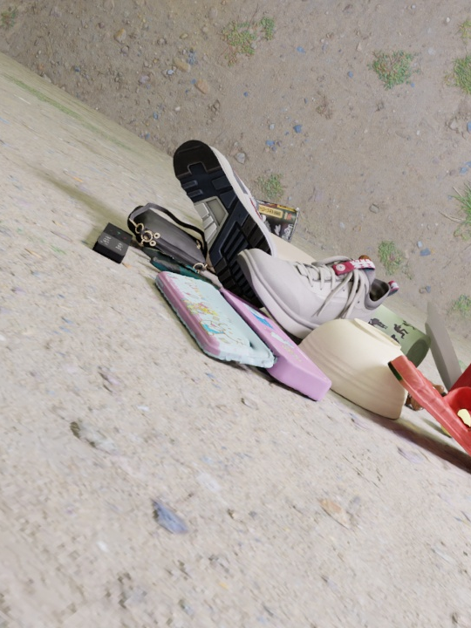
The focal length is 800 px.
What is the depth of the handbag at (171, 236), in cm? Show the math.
Opposite edges: (128, 215), (206, 252)
Physical size across the line of sight ≈ 11.4 cm
Size in pixels = sqrt((206 - 128)^2 + (252 - 215)^2) = 86 px
Distance from the camera = focal length * physical size / size in pixels = 800 * 11.4 / 86 = 106.0 cm
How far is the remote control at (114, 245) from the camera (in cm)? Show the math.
Opposite edges: (99, 235), (127, 250)
Physical size across the line of sight ≈ 3.8 cm
Size in pixels = sqrt((127 - 99)^2 + (250 - 235)^2) = 32 px
Distance from the camera = focal length * physical size / size in pixels = 800 * 3.8 / 32 = 95.0 cm
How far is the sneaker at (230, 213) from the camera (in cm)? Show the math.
Opposite edges: (181, 144), (261, 306)
Physical size across the line of sight ≈ 25.0 cm
Size in pixels = sqrt((261 - 181)^2 + (306 - 144)^2) = 181 px
Distance from the camera = focal length * physical size / size in pixels = 800 * 25.0 / 181 = 110.5 cm
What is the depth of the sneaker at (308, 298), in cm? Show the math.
Opposite edges: (242, 271), (397, 283)
Physical size across the line of sight ≈ 19.8 cm
Size in pixels = sqrt((397 - 242)^2 + (283 - 271)^2) = 155 px
Distance from the camera = focal length * physical size / size in pixels = 800 * 19.8 / 155 = 102.2 cm
